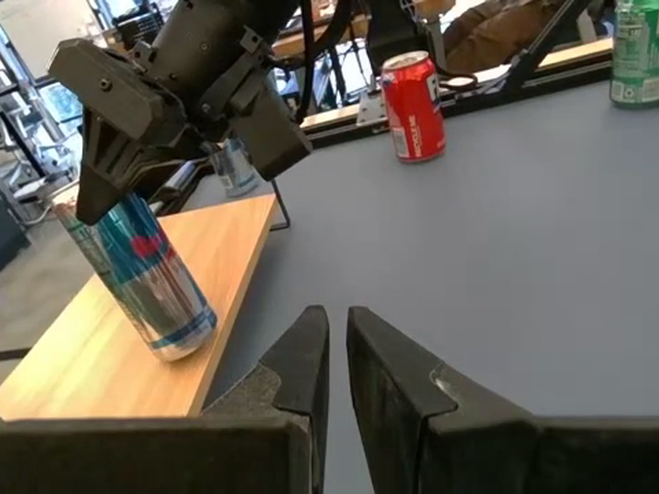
(1) What distance is there between the shelf at column 128, row 371 and the spot at column 511, row 272?
Solution: Around 31.2 centimeters.
(2) I'd like to know which is nearer the camera: the spot at column 483, row 77 or the spot at column 658, row 225.
Solution: Closer: the spot at column 658, row 225
(3) Depth of the spot at column 611, row 135 from the viewer?
Solution: Estimated at 51.4 centimeters.
(4) How far does the shelf at column 128, row 371 lie from the point of view of this shot?
Solution: Somewhere near 32.0 centimeters.
(5) When you look at this photo, can you tell me which of the two, the spot at column 511, row 272 or the spot at column 485, row 170, is positioned farther away from the camera that took it?
Solution: The spot at column 485, row 170, by depth.
(6) Checking: how far is the spot at column 654, row 276 from the spot at column 483, row 77?
Solution: That's roughly 47.6 centimeters.
(7) What distance separates the spot at column 654, row 276 from the camera?
Solution: Its depth is about 33.2 centimeters.
(8) Say the depth of the spot at column 35, row 302.
Solution: Approximately 231.6 centimeters.
